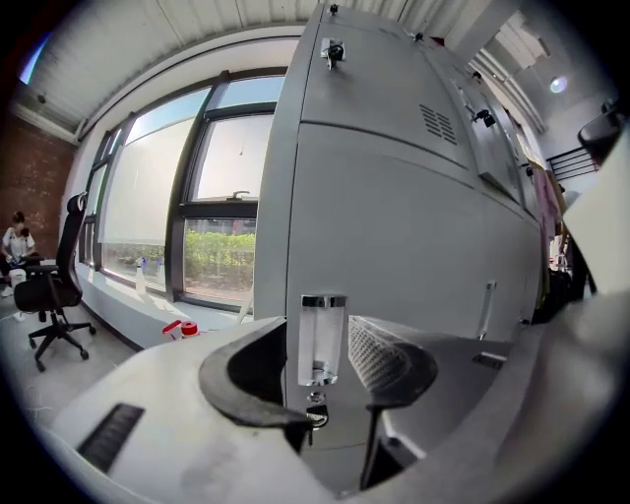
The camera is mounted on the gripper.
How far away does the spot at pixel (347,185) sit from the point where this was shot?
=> 11.8 centimetres.
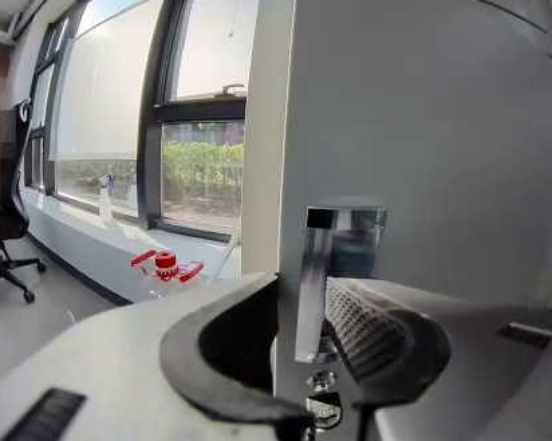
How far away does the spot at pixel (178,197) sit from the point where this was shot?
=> 116.5 centimetres.
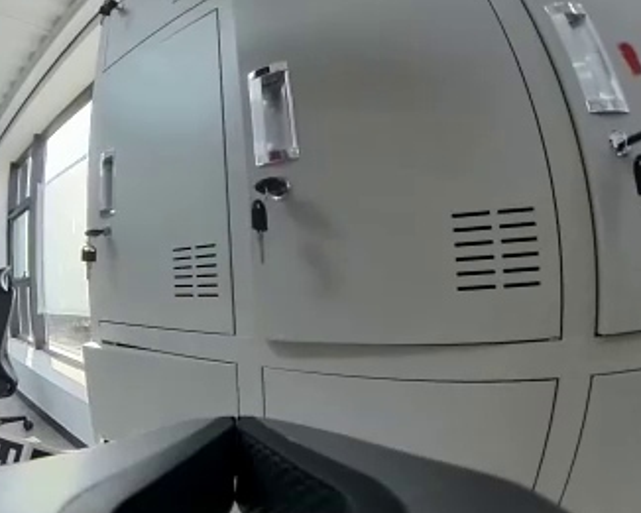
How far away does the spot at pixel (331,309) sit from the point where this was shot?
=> 26.2 centimetres.
